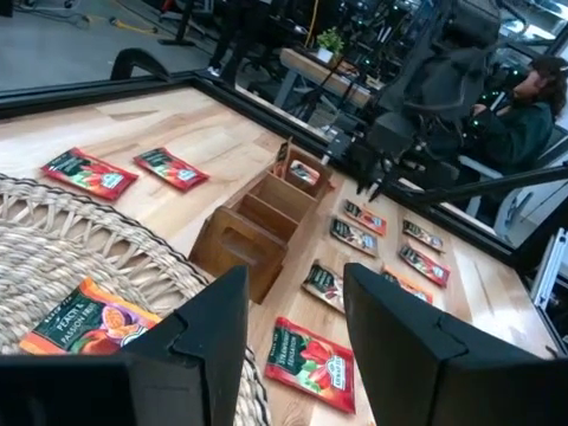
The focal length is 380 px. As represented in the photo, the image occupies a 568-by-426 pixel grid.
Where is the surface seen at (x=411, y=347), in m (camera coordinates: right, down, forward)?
(0.023, 0.024, 0.069)

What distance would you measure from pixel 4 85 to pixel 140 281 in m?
2.47

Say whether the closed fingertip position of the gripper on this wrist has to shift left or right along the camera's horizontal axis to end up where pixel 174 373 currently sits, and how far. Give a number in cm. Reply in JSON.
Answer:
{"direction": "left", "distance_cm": 1.7}

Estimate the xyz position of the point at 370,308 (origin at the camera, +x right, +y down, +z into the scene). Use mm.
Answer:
(19, 21, 87)

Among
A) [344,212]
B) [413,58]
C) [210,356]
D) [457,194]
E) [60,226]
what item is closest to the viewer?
[210,356]

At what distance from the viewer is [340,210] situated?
0.59 meters

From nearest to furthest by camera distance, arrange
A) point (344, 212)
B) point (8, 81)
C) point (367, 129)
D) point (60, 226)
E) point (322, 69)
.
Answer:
point (60, 226), point (367, 129), point (344, 212), point (322, 69), point (8, 81)

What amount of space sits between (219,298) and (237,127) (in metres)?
0.64

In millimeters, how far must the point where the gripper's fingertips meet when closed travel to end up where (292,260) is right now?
311

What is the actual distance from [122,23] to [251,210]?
14.496 feet

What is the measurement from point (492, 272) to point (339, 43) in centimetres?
177.9

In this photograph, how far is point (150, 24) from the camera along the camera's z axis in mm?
4075

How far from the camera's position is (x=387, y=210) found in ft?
2.25

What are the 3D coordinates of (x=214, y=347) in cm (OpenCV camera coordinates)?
(-1.2, 2.2, 6.3)

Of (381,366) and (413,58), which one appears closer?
(381,366)

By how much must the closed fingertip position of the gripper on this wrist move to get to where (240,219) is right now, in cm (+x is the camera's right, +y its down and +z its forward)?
(-4.0, -1.5, 20.4)

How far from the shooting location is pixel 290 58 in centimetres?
189.7

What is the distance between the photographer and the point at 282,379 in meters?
0.28

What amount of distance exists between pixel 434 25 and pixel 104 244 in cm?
45.3

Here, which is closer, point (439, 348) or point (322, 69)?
point (439, 348)

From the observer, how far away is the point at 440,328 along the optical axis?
0.228ft

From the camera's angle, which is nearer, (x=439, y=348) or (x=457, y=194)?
(x=439, y=348)

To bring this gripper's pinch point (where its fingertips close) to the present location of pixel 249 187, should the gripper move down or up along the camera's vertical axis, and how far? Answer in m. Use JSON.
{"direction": "up", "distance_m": 0.047}

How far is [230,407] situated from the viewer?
0.08 metres

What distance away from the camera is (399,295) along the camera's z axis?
3.35 inches

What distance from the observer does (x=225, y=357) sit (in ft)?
0.23

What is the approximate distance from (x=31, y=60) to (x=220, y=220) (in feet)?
9.64
